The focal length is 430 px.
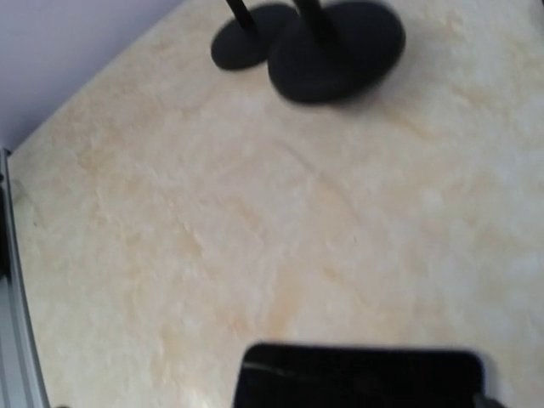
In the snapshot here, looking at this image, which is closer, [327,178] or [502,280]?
[502,280]

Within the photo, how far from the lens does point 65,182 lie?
0.510 meters

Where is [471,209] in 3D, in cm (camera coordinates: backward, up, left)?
(-26.6, -0.3, -13.2)

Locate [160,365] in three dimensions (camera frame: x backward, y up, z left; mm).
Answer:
(-302, -118, 79)

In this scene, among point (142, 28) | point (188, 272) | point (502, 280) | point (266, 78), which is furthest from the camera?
point (142, 28)

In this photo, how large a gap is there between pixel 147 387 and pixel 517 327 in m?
0.248

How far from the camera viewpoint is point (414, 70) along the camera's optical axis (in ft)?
1.169

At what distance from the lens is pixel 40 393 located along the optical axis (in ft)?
1.104

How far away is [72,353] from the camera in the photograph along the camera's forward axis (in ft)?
1.139

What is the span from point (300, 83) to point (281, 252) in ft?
0.415

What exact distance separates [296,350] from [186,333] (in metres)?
0.092

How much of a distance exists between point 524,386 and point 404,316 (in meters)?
0.078

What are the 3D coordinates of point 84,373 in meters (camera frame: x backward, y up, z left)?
(-0.329, -0.140, 0.151)

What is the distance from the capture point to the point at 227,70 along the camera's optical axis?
482 mm

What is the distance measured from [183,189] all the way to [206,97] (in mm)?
126

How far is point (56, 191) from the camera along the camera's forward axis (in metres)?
0.507

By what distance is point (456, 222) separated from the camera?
0.266m

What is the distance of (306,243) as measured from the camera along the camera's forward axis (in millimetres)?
308

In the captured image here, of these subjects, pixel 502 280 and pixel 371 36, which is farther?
pixel 371 36

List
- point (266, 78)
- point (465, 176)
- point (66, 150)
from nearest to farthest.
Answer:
point (465, 176) → point (266, 78) → point (66, 150)

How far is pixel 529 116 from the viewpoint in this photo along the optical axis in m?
0.282

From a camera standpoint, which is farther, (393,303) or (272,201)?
(272,201)

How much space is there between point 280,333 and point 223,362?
0.147 ft
